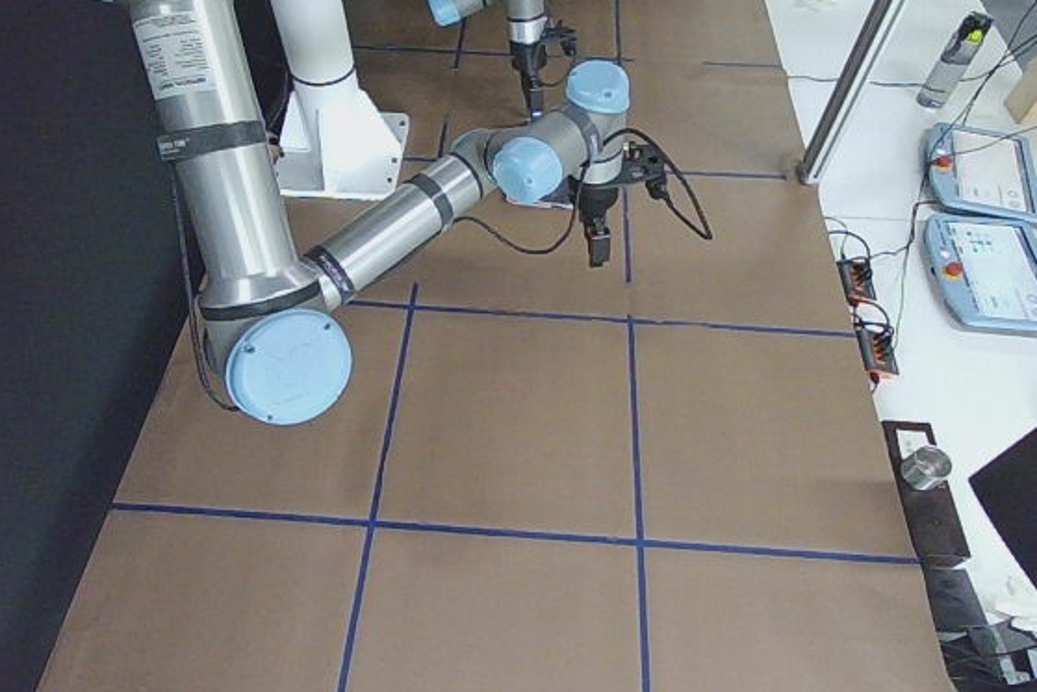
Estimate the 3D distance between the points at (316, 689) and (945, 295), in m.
1.347
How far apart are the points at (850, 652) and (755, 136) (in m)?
1.066
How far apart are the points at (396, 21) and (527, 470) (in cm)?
129.3
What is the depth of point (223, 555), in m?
0.998
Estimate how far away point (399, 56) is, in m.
1.702
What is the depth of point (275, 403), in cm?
64.2
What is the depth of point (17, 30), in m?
0.860
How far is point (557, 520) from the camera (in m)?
1.027
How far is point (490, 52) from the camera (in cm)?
171.1
